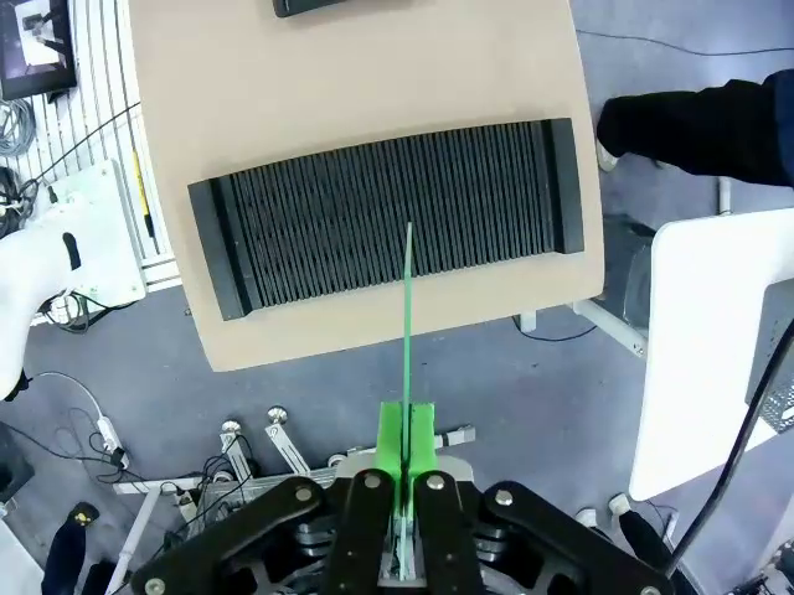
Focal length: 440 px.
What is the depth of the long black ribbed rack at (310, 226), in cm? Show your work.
True size ≈ 16.3 cm
Opposite edges: (377, 142), (401, 269)
Size in pixels = √((401 − 377)² + (269 − 142)²) = 129 px
Depth = focal length × true size ÷ size in pixels = 440 × 16.3 ÷ 129 = 55.6 cm
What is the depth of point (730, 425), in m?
0.796
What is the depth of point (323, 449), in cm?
175.1
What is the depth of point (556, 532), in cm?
8.5
